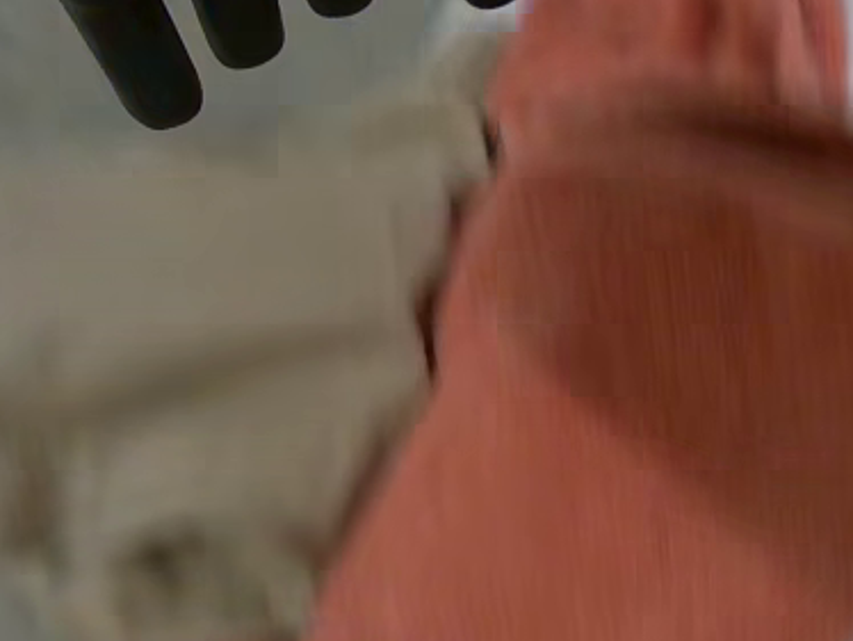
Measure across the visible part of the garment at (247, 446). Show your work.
Real size ≈ 18.1 cm
Edges: (171, 153), (296, 634)
Size in pixels = √((296 − 171)² + (634 − 153)²) = 497 px
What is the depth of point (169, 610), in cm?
29.2
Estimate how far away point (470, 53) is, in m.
0.387
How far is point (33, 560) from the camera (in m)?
0.291
